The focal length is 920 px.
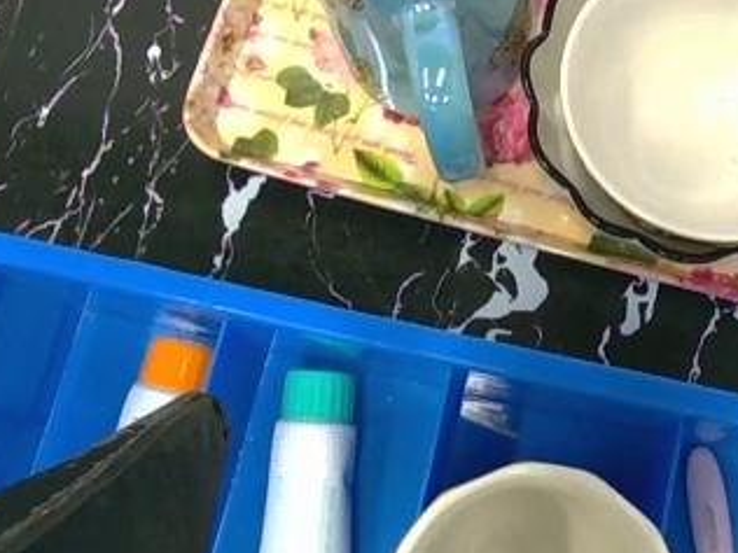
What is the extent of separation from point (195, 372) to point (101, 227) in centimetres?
9.6

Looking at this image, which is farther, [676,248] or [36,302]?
[36,302]

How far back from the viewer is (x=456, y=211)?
0.394 metres

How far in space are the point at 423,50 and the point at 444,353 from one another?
0.325ft

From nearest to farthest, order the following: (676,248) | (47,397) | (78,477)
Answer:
(78,477) < (676,248) < (47,397)

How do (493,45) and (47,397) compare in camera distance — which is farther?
(47,397)

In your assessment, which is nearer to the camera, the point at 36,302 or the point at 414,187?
the point at 36,302

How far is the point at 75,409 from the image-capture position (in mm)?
393

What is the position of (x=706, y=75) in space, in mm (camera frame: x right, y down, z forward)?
(131, -78, 342)

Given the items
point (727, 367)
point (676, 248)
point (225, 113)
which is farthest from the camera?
point (225, 113)

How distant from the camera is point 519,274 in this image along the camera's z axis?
38.7 centimetres

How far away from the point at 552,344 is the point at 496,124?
0.099 metres

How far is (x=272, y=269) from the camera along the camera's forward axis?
0.404 m

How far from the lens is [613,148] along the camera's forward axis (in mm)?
323

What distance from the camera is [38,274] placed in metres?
0.330

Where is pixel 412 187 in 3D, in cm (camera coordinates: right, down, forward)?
(2.0, -3.8, 40.1)

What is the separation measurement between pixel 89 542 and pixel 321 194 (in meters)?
0.312

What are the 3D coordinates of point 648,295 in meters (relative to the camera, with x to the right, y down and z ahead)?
(0.118, 0.008, 0.377)

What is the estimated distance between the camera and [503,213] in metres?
0.391

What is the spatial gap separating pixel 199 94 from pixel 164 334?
0.106 m

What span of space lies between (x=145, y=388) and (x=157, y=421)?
236 millimetres

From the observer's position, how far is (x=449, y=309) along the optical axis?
0.388 m

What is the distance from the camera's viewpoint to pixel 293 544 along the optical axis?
343 millimetres
